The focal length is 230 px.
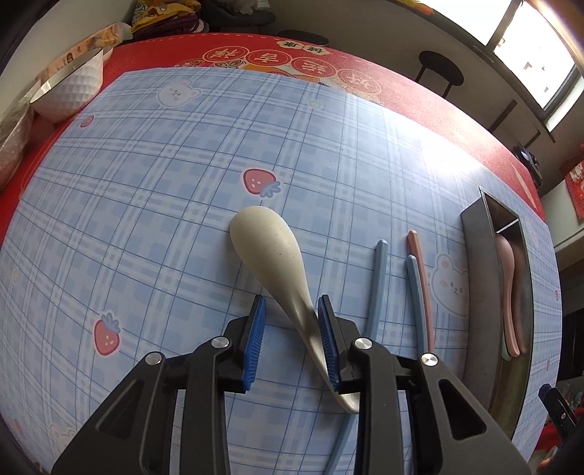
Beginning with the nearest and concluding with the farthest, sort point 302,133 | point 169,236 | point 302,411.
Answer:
point 302,411 < point 169,236 < point 302,133

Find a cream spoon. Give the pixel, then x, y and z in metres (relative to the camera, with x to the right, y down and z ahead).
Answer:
[268,256], at (-0.012, 0.007, 0.124)

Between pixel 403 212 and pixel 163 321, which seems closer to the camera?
pixel 163 321

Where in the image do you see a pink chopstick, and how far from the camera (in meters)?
(425, 282), 0.144 meters

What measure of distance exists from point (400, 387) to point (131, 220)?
0.187m

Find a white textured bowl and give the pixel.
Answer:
(69, 86)

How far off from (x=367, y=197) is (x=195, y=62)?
0.317m

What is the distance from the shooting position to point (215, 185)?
0.509 feet

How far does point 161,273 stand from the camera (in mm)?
126

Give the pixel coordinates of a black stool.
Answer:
(439, 69)

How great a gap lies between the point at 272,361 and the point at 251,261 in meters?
0.060

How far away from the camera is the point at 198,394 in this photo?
5.2 centimetres

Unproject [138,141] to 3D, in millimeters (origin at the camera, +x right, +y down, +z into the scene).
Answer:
(-144, -97, 162)

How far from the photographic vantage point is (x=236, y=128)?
181mm

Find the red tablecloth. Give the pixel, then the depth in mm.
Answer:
(401, 84), 298 mm

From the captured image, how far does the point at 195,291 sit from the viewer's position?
126 millimetres

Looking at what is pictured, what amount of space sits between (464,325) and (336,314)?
127 millimetres

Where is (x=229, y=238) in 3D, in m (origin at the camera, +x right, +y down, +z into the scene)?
(-0.039, -0.003, 0.142)

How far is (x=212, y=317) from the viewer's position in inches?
4.79

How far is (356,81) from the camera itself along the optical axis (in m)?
0.262

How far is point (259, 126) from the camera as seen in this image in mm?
186

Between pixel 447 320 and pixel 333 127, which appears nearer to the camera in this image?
pixel 447 320
